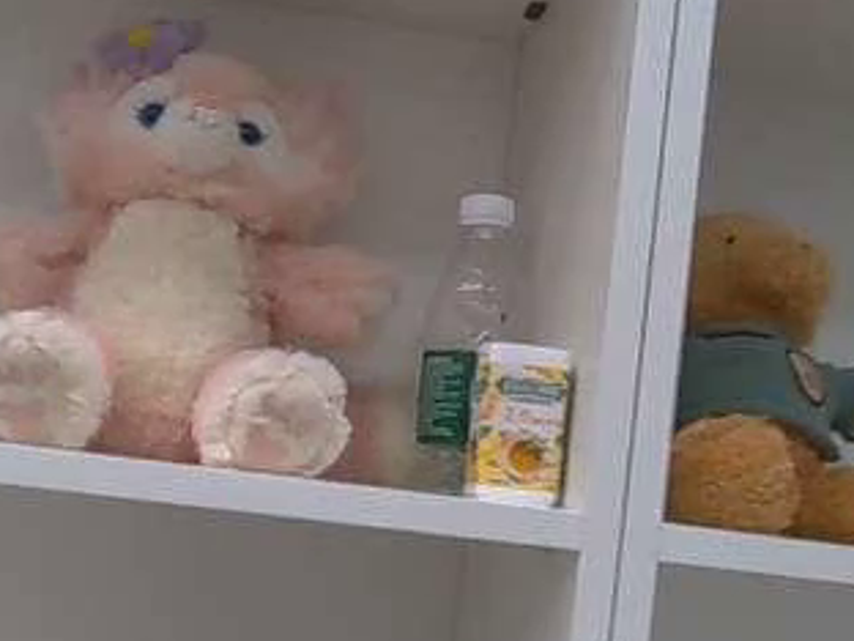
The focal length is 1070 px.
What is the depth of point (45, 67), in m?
0.707
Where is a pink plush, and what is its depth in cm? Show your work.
Location: (157, 319)
Opposite edges: (26, 224), (382, 266)
Size in pixels = √((382 − 26)² + (266 − 224)²) = 358 px
Real size ≈ 20.0 cm
Depth = focal length × real size ÷ size in pixels = 1070 × 20.0 ÷ 358 = 59.8 cm
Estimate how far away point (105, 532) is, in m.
0.707
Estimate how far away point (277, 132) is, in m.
0.628
